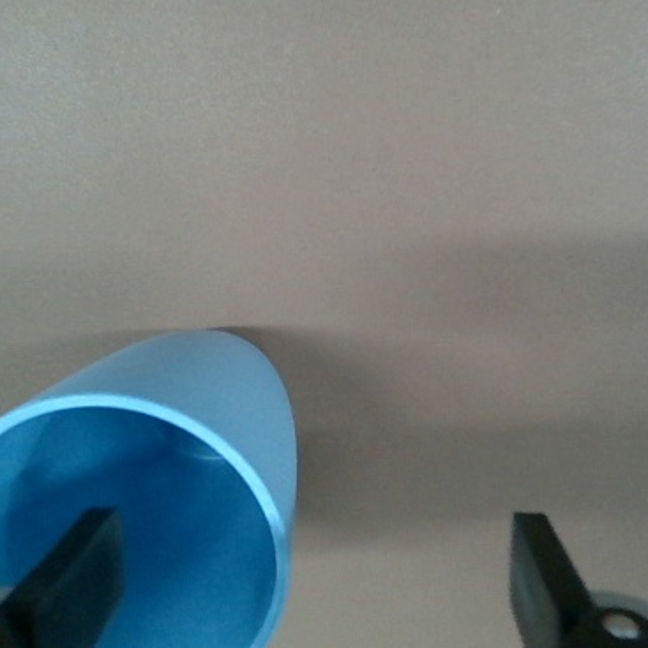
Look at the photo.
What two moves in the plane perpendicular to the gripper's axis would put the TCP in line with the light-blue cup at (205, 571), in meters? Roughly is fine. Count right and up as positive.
(-0.04, -0.03)
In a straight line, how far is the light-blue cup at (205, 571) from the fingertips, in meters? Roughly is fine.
0.06
